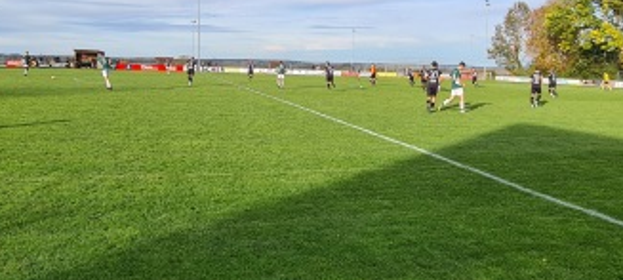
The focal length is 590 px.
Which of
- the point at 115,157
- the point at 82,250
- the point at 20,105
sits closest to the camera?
the point at 82,250

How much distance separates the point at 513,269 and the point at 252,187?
376cm

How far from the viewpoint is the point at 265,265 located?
4754 millimetres

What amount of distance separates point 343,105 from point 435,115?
14.8ft

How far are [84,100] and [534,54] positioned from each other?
65.3 metres

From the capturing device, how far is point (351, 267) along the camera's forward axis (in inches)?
188

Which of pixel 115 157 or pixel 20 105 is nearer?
pixel 115 157

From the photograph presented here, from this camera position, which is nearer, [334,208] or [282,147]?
[334,208]

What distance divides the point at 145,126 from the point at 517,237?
34.2 feet

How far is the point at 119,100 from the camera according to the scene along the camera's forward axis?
75.2ft

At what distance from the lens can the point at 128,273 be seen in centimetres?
451

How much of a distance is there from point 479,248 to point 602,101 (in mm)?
28222

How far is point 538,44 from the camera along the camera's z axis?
242 feet

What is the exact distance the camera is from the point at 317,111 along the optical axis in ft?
65.8

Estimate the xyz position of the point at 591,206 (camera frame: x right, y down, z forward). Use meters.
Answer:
(3.29, 0.78, 6.97)

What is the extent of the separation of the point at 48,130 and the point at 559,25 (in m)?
65.3

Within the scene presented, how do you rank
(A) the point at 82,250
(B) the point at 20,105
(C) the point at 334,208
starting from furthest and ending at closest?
(B) the point at 20,105, (C) the point at 334,208, (A) the point at 82,250

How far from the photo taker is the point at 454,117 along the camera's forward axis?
18824mm

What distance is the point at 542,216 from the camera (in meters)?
6.48

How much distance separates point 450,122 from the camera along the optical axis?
16916 mm

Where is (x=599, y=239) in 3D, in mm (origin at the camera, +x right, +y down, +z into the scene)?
(2742, 939, 5674)

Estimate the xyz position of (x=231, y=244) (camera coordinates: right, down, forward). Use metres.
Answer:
(-0.71, 0.92, 5.28)

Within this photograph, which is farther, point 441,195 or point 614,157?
point 614,157
